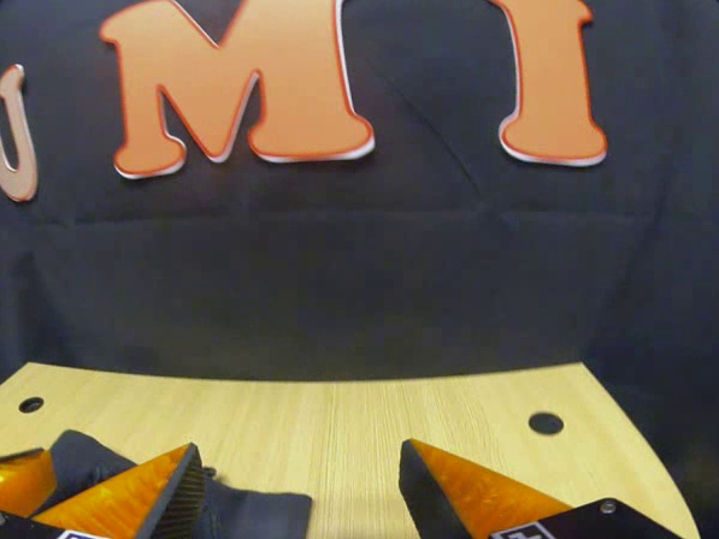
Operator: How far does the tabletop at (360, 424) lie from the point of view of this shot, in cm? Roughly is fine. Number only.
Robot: 48
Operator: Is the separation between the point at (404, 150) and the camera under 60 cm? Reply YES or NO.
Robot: YES
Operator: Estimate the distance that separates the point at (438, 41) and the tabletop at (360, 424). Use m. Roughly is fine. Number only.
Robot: 0.56
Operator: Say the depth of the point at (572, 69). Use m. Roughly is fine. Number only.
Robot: 0.38
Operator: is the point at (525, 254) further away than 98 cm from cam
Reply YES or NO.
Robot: NO
